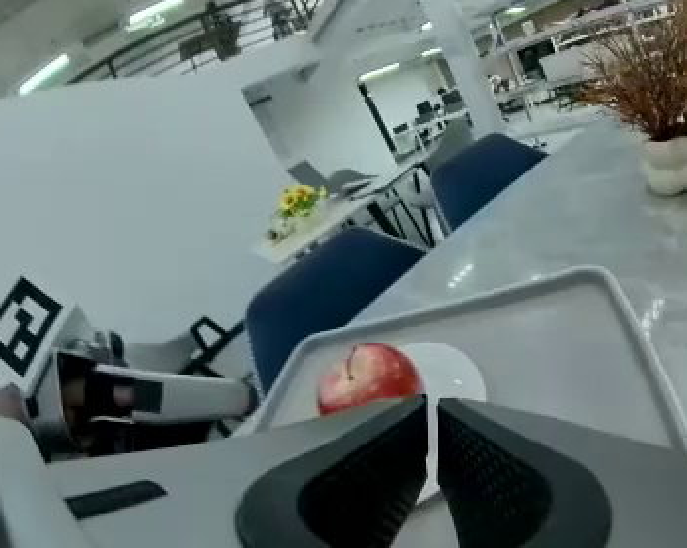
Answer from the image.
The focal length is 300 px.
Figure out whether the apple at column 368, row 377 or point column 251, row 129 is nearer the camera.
The apple at column 368, row 377 is closer.
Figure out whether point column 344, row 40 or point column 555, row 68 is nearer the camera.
Point column 555, row 68 is closer.
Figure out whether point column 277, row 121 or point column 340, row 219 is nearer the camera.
Point column 340, row 219 is closer.
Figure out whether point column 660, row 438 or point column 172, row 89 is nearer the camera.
Point column 660, row 438 is closer.
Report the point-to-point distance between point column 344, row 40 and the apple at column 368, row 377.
Approximately 5.06 metres.
